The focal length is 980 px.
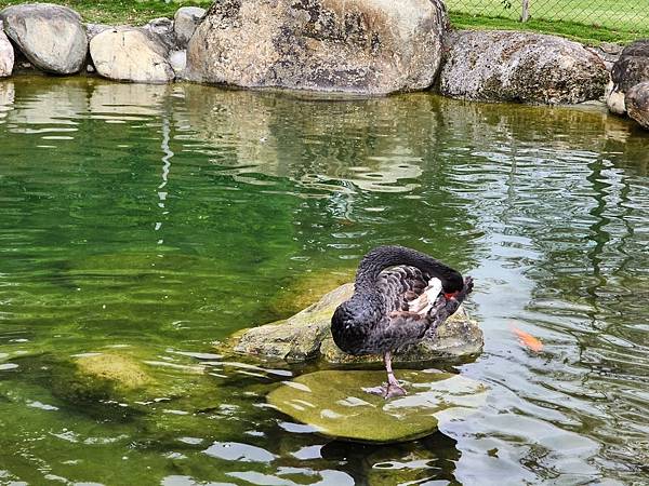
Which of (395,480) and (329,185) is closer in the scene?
(395,480)

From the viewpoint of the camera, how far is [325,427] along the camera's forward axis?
16.5 feet

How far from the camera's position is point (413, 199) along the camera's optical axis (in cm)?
988

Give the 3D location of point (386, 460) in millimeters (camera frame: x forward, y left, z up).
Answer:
(4762, -303, -1063)

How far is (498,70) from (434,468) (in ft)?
41.8

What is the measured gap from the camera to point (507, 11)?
2150 cm

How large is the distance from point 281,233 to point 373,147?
13.4 feet

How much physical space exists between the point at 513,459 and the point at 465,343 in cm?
139

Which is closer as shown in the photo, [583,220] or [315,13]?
[583,220]

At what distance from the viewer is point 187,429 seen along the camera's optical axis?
16.5 feet

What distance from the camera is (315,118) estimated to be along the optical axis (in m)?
14.5

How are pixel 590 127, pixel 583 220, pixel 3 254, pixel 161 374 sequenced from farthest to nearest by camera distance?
pixel 590 127 → pixel 583 220 → pixel 3 254 → pixel 161 374

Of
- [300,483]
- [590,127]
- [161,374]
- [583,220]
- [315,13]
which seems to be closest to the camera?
[300,483]

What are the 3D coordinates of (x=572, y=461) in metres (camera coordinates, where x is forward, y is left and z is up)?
(4.79, -1.22, -1.07)

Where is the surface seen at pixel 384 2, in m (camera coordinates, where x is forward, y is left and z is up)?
(17.33, -1.07, 4.27)

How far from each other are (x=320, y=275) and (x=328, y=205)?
209 cm

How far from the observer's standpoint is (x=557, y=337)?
21.1ft

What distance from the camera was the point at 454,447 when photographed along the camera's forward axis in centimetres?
491

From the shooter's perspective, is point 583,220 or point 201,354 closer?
point 201,354

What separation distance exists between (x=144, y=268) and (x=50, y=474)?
10.7 ft

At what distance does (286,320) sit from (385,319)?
1.46 meters

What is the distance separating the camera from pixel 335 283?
735 cm

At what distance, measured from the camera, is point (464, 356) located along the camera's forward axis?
20.0ft
